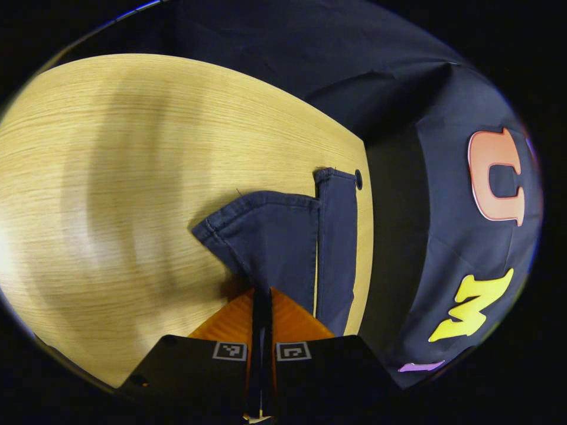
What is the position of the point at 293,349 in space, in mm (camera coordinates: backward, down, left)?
(-63, 69, -6)

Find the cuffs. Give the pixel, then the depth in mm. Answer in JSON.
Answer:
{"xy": [276, 236], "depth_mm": 199}

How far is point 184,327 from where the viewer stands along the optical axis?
11.7 centimetres

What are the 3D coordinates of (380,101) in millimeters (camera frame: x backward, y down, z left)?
(-474, -423, -338)

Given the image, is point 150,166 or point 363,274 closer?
point 150,166

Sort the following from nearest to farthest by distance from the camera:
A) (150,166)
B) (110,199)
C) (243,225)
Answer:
(110,199), (150,166), (243,225)

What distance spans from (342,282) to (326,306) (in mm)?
72

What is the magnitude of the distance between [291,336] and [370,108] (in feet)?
2.33

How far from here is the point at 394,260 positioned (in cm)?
52.7

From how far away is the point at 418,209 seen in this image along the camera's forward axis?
457 mm

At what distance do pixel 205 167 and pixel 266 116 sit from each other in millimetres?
113

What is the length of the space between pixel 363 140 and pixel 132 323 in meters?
0.73

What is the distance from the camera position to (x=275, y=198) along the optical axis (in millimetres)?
195

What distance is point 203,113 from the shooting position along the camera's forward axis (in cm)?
13.7

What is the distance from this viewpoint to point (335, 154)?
34.3cm

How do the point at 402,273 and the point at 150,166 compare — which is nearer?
the point at 150,166

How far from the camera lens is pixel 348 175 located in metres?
0.36

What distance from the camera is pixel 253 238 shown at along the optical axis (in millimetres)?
174
